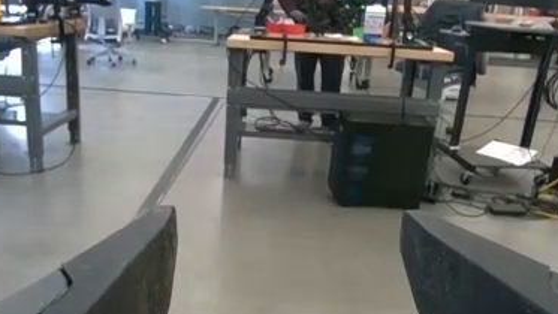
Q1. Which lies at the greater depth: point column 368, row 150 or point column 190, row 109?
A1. Point column 190, row 109.

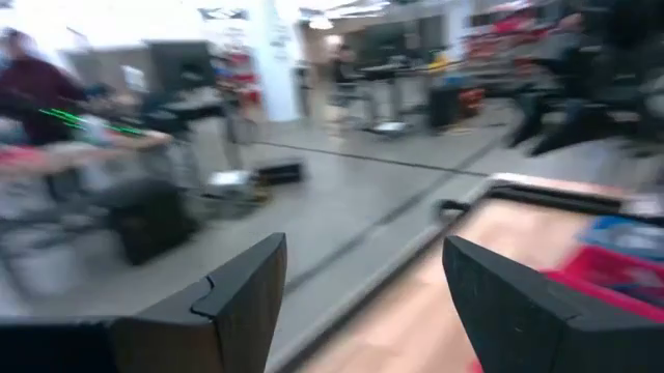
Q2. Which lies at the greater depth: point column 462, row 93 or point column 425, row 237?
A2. Point column 462, row 93.

